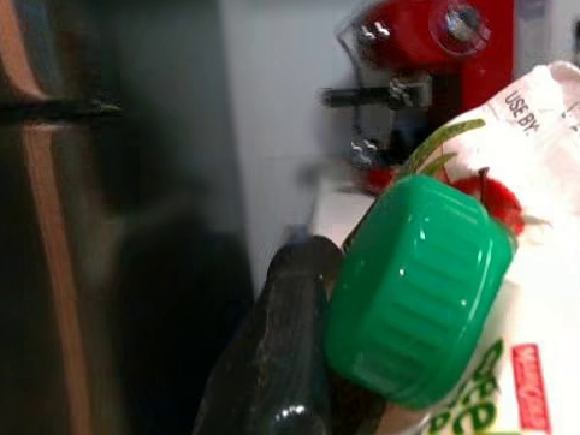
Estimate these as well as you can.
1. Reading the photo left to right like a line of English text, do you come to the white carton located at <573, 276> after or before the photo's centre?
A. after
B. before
A. after
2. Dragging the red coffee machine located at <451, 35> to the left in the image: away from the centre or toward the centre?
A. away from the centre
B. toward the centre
B. toward the centre
